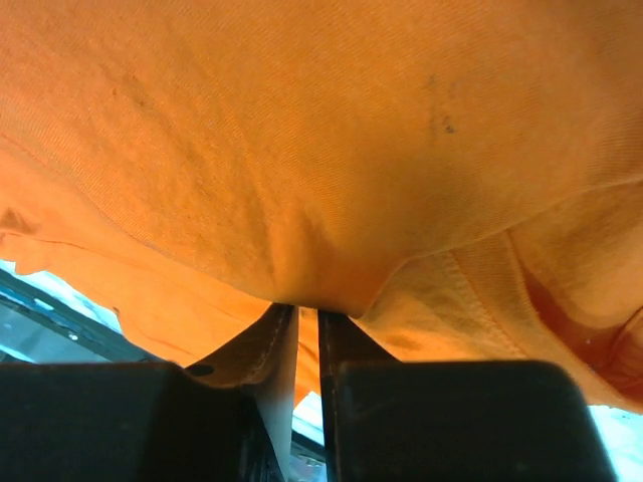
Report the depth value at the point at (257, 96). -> 8.1 cm
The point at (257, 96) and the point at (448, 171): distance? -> 4.2 cm
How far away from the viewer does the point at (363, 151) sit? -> 8.2 cm
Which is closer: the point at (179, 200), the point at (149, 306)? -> the point at (179, 200)
